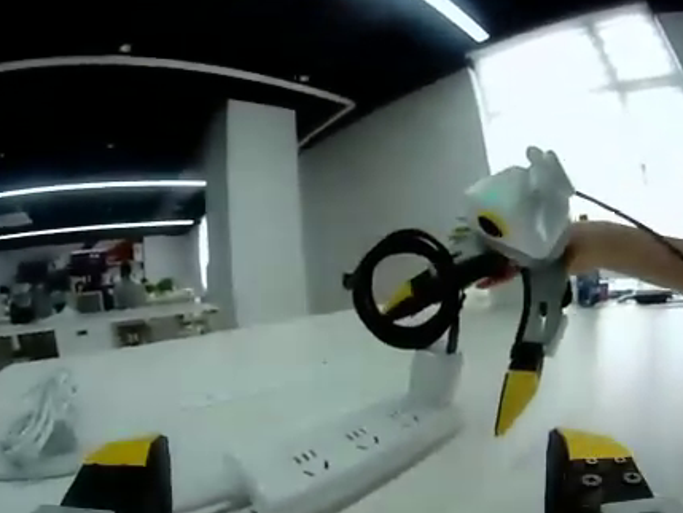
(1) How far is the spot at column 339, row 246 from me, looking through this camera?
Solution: 12.3 feet
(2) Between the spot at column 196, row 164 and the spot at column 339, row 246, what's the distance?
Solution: 7.3 feet
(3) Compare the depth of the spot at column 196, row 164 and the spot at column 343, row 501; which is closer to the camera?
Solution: the spot at column 343, row 501
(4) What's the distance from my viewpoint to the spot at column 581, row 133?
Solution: 5.8 feet
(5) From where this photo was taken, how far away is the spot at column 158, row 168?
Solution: 12.7 feet
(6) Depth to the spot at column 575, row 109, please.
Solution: 5.9 feet
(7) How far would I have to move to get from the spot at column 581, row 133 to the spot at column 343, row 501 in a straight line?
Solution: 8.3 feet
